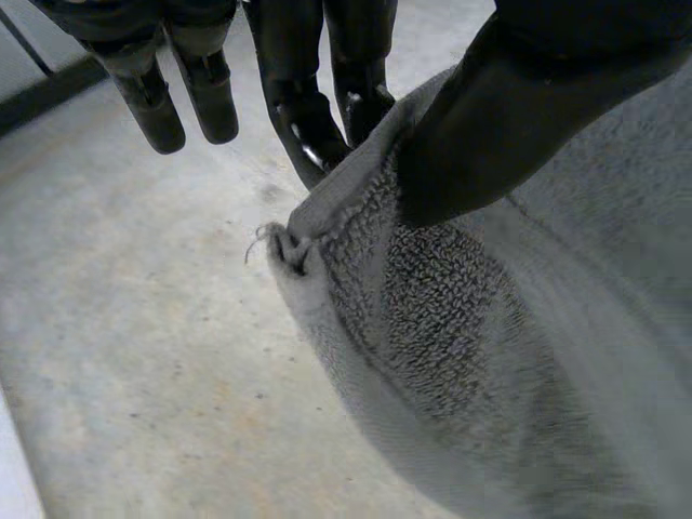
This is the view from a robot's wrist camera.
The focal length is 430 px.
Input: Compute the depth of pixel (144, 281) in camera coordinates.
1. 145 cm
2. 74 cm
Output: 2
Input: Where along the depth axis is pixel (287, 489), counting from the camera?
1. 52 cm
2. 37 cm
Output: 1
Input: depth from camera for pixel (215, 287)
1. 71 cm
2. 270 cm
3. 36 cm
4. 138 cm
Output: 1
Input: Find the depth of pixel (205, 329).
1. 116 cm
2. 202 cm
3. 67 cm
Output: 3
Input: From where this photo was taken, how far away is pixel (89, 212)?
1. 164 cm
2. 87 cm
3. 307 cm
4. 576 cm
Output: 2
